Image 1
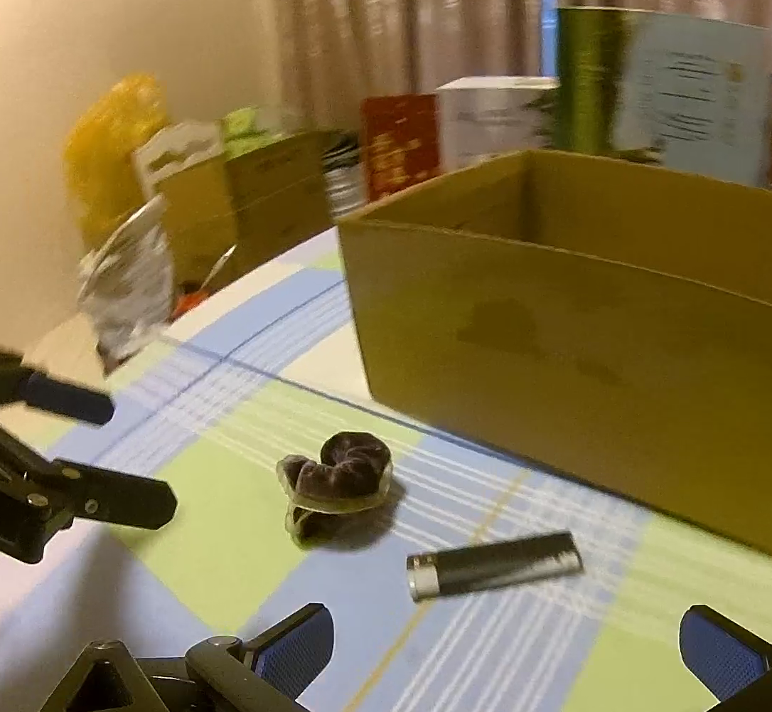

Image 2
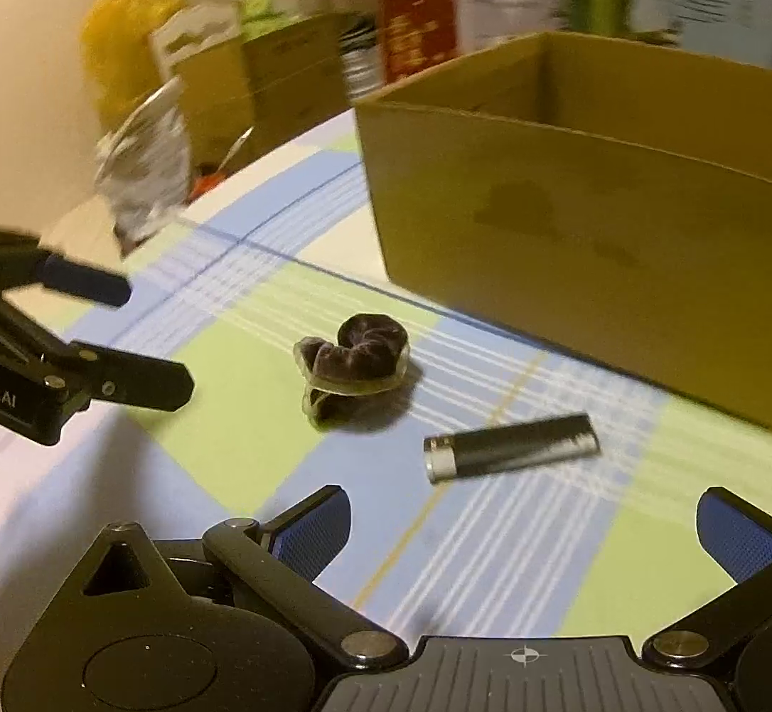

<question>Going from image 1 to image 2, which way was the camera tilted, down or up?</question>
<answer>down</answer>
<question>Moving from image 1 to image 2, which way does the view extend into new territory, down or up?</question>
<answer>down</answer>
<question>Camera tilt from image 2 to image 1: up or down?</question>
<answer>up</answer>
